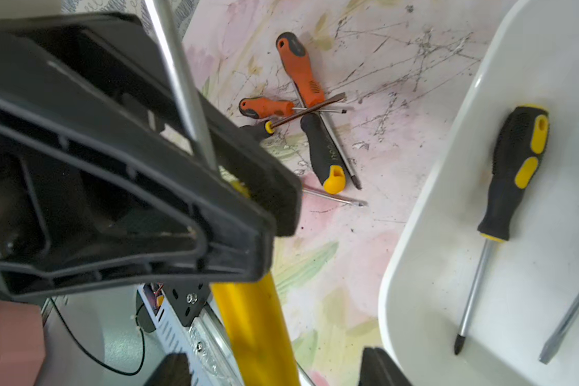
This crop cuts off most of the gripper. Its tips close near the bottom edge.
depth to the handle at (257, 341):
4 inches
